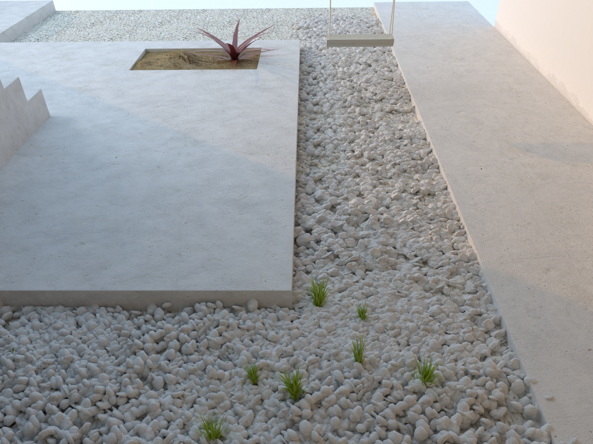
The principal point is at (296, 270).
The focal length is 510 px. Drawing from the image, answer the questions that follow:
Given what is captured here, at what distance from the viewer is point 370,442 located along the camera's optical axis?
5.28ft

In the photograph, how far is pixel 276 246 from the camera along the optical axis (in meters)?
2.27

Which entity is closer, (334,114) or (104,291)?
(104,291)

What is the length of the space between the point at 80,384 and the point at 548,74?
12.9 feet

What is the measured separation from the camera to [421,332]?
1961 millimetres

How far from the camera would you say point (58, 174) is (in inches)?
110

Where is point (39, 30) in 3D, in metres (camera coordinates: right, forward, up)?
(-2.70, 5.37, 2.52)

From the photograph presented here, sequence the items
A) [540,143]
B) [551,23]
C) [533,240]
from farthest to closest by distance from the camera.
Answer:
1. [551,23]
2. [540,143]
3. [533,240]

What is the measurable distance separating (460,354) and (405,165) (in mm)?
1447

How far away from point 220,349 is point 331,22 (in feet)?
14.8

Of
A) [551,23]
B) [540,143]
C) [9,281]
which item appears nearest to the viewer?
[9,281]

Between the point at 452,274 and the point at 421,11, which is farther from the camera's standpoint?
the point at 421,11

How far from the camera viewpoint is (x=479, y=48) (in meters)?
4.54

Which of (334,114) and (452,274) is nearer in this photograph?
(452,274)

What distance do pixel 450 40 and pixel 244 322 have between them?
3.92 meters

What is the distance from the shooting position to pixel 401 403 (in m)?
1.68

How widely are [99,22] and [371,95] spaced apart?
3.53 metres

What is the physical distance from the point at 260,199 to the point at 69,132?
58.0 inches

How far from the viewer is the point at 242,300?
2.08 m

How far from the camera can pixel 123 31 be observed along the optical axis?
5.29 meters

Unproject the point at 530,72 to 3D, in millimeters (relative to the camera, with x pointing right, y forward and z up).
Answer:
(1861, 4063, 1574)

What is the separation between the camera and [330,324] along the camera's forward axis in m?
2.00

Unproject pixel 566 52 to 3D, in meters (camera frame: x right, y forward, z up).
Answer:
(1.92, 3.64, 1.55)
